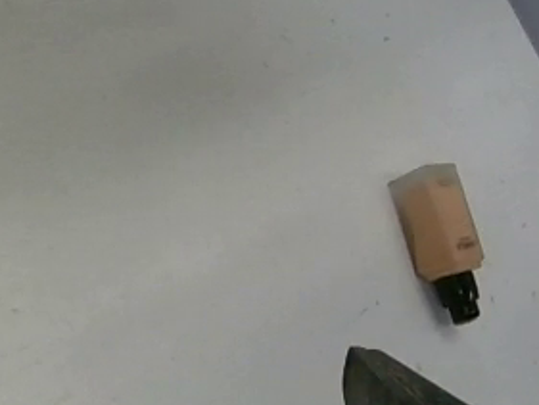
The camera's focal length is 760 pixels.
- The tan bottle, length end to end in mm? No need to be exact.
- 100mm
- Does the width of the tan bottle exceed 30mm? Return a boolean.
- true
